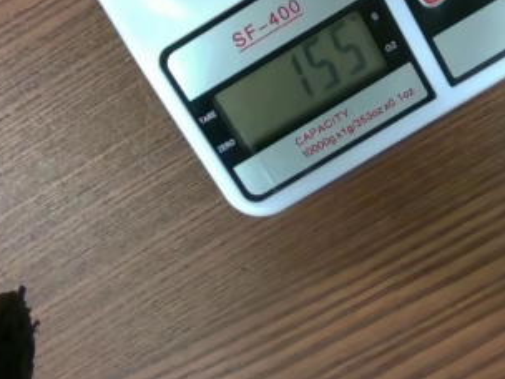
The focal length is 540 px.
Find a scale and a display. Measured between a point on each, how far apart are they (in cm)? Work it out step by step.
Scale: pixel (318, 34), depth: about 16.2 cm
Display: pixel (333, 62), depth: about 16.4 cm
Offset in the image plane: about 0.9 cm
Depth offset = 16.4 - 16.2 = 0.2 cm
Total distance = sqrt(offset in the image plane^2 + depth offset^2) = sqrt(0.9^2 + 0.2^2) = 0.9 cm
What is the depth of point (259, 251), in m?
0.190
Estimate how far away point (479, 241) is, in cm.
19.0
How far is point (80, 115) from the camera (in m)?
0.185
